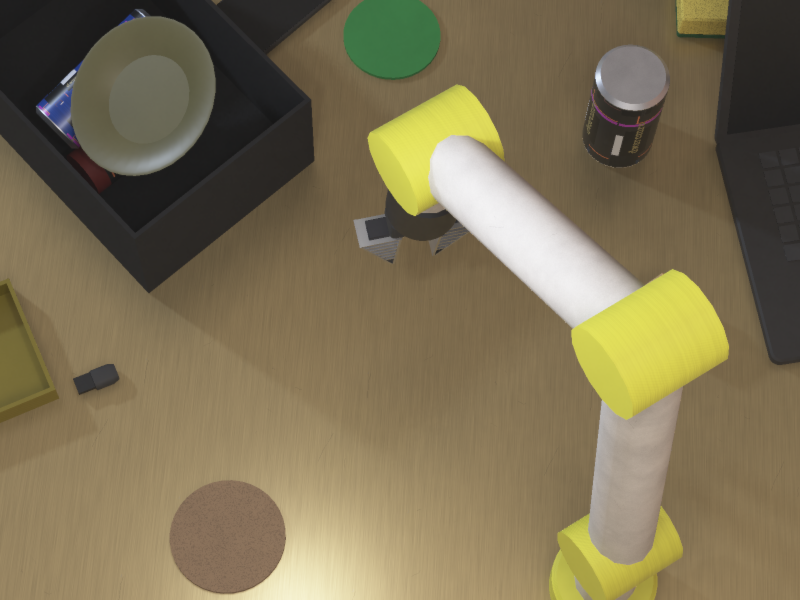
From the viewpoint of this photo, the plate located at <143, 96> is 175 cm away.
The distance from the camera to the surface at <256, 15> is 189 cm.
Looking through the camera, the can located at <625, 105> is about 174 cm away.
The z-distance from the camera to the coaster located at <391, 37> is 189 cm.
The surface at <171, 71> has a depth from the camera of 174 cm.
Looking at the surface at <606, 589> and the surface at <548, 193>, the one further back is the surface at <548, 193>.
